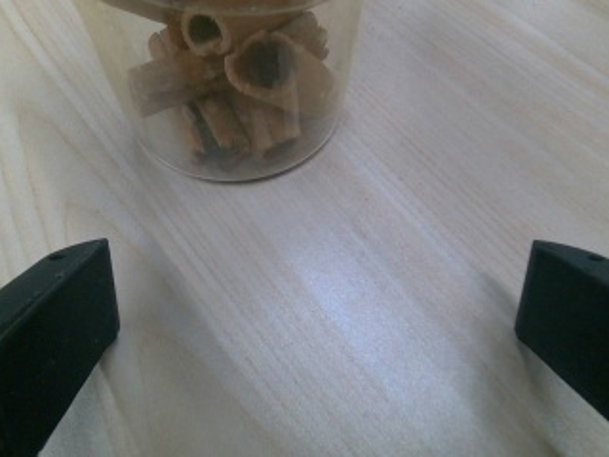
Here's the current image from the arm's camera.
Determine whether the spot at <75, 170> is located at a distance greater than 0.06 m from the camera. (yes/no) Yes.
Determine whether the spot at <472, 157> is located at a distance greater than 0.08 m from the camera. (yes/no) Yes.
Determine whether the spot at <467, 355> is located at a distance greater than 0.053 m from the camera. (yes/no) Yes.
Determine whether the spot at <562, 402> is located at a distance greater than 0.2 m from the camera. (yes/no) No.
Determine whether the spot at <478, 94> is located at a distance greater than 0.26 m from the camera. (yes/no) No.
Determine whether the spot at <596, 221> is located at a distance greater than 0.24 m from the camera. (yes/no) No.
